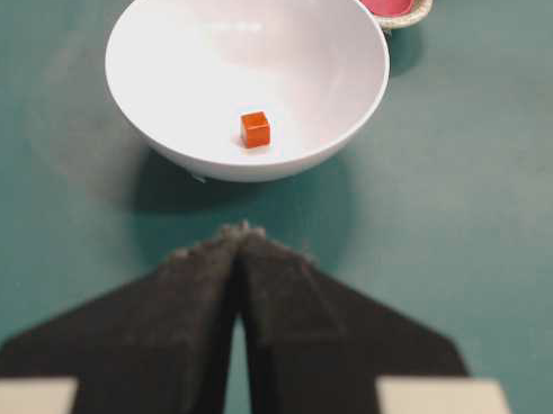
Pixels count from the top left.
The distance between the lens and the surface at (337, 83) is 13 inches.
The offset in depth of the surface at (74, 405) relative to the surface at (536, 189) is -10 inches.
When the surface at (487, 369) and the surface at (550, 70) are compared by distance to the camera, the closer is the surface at (487, 369).
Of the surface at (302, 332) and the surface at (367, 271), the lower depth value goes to the surface at (302, 332).
